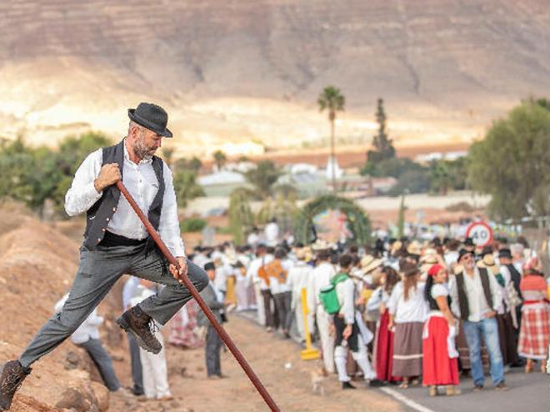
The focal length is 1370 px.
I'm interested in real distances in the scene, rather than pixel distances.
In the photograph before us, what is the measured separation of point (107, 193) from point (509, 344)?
38.2ft

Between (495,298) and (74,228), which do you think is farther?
(74,228)

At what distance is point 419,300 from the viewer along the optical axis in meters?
17.2

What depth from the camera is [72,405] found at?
12.6 metres

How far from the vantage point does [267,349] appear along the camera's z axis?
25.1 m

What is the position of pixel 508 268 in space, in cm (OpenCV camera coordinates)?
(329, 88, 1937)

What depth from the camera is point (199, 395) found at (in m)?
18.6

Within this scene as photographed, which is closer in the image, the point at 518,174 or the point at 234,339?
the point at 234,339

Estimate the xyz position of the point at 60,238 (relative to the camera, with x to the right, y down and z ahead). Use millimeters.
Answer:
(-7507, 1137, 47734)

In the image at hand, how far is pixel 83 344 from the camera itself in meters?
16.9

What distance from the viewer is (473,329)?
1708 cm

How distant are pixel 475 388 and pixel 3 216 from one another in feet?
119

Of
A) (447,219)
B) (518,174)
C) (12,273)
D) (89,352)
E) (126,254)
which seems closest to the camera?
(126,254)

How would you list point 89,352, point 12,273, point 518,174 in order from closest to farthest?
point 89,352
point 12,273
point 518,174

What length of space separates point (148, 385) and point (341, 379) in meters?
2.70

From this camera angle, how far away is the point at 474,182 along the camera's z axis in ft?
221

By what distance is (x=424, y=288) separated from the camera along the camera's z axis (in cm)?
1713

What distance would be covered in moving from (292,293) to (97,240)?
1705 centimetres

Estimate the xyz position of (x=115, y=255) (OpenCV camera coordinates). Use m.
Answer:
(-1.05, 0.33, 8.95)

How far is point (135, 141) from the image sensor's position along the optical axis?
346 inches

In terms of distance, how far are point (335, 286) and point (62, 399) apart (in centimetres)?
663

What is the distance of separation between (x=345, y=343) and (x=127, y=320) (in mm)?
9189

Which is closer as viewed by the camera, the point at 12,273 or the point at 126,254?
the point at 126,254
